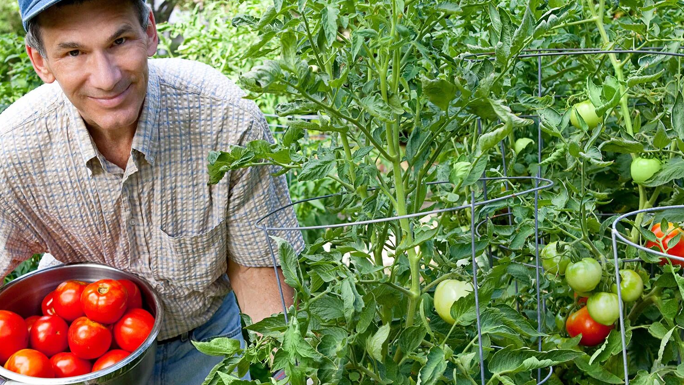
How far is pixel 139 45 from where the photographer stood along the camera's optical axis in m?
1.30

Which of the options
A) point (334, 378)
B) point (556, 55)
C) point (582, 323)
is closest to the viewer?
point (334, 378)

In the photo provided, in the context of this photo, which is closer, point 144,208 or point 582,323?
point 582,323

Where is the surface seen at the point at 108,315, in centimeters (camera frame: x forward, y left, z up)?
(132, 41, -22)

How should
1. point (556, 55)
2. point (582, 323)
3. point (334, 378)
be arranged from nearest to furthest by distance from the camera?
point (334, 378) → point (582, 323) → point (556, 55)

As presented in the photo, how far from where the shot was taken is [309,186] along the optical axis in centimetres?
237

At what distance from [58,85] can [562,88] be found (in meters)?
1.00

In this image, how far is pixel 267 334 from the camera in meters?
0.88

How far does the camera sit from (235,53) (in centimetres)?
269

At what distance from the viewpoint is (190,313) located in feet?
5.21

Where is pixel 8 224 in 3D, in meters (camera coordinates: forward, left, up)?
(1.45, 0.64, -0.06)

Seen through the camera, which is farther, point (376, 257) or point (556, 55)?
point (556, 55)

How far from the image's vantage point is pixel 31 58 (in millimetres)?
1418

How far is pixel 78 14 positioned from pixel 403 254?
698 mm

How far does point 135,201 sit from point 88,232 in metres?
0.12

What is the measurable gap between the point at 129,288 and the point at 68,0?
0.53m

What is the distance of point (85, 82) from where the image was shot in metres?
1.28

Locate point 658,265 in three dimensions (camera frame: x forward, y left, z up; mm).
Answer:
(1091, -442, -102)

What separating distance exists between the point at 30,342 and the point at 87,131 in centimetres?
39

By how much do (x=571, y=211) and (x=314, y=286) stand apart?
0.35 metres

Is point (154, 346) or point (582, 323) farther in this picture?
point (154, 346)

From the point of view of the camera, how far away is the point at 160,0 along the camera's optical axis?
27.3 ft

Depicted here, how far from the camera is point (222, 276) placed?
1623mm
